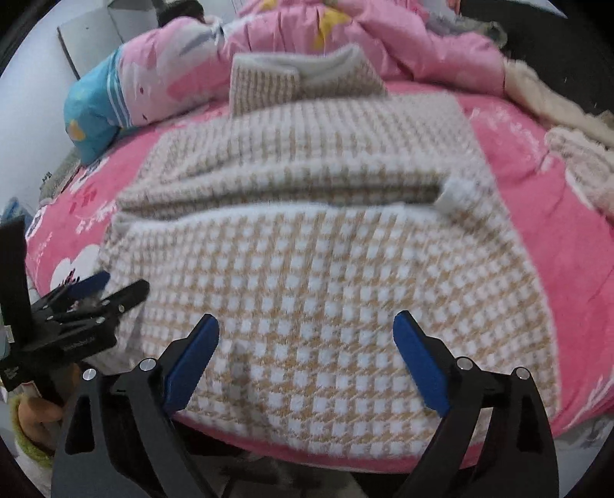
[request] Estimate how far from the lens the surface at (213, 160) is.
[reply] Somewhere near 21.6 cm.
[request] Estimate how far from the lens the surface at (166, 79) is.
[reply] Somewhere near 36.7 cm.
[request] Estimate how far from the lens the surface at (279, 201) is.
[reply] Somewhere near 17.2 cm.
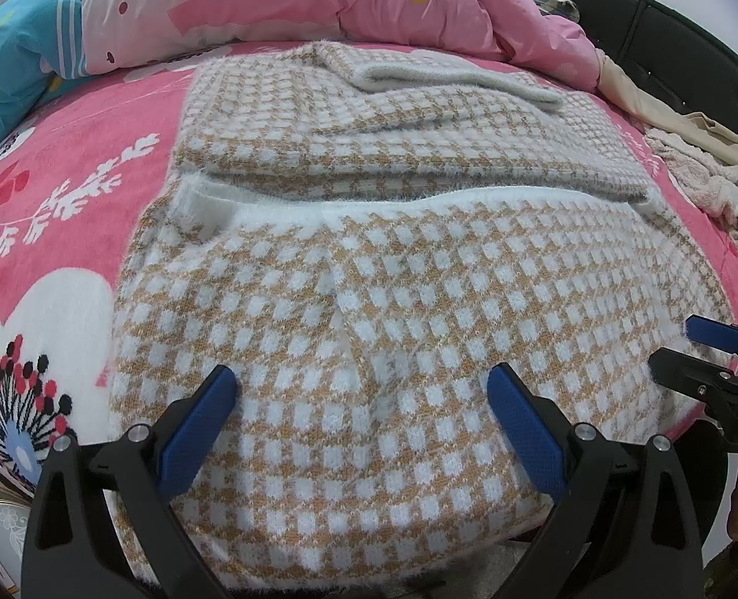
[request] Estimate how far from the lens the surface at (493, 232) is.
[reply] Somewhere near 13.3 cm.
[request] Estimate how far from the lens the surface at (301, 295) is.
[reply] Somewhere near 12.0 cm.
[request] Estimate how far from the lens the surface at (341, 241) is.
[reply] Somewhere near 12.8 cm.
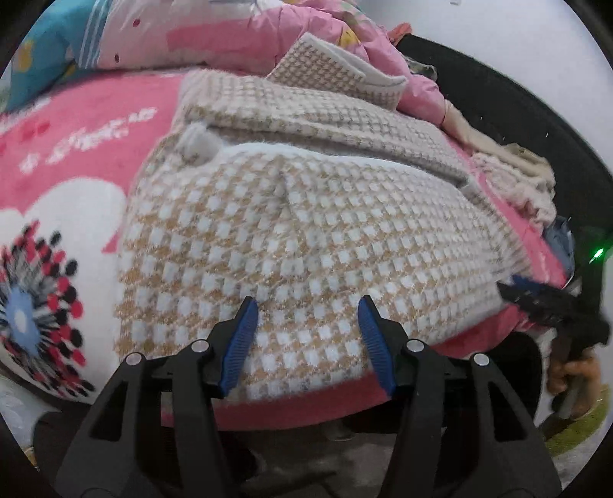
[request] Estimate how far from the lens the surface at (131, 155) is.
[reply] Somewhere near 14.8 cm.
[request] Estimate how far from the lens the surface at (278, 373) is.
[reply] Somewhere near 9.4 cm.
[request] Estimate how far from the lens the surface at (446, 351) is.
[reply] Somewhere near 16.8 cm.
